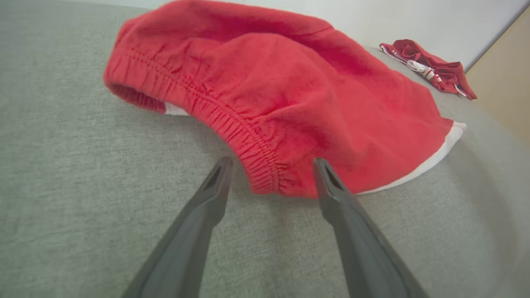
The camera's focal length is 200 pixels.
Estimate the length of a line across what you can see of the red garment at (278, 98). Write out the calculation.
Real size ≈ 22.2 cm
Opposite edges: (148, 12), (399, 178)
Size in pixels = sqrt((399 - 148)^2 + (178 - 12)^2) = 301 px
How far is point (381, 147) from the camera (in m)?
0.17
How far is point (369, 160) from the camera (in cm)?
15.6
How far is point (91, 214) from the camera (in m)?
0.10
